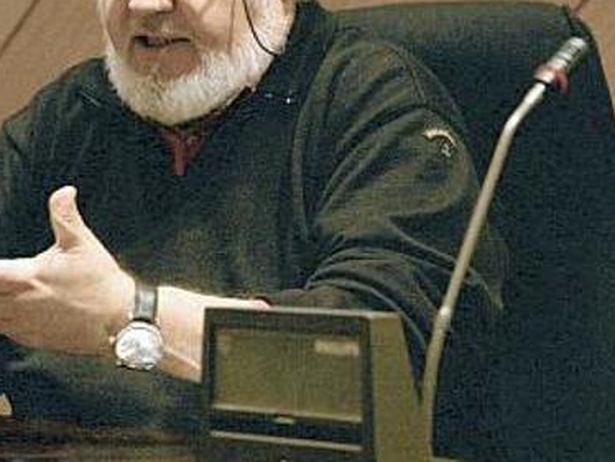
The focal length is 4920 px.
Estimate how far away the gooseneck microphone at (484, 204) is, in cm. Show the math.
Edges: (576, 35), (422, 403)
Actual size across the view ~ 25.4 cm
Size in the image = sqrt((576 - 422)**2 + (403 - 35)**2) = 399 px
Depth = focal length * actual size / size in the image = 4920 * 25.4 / 399 = 313.2 cm
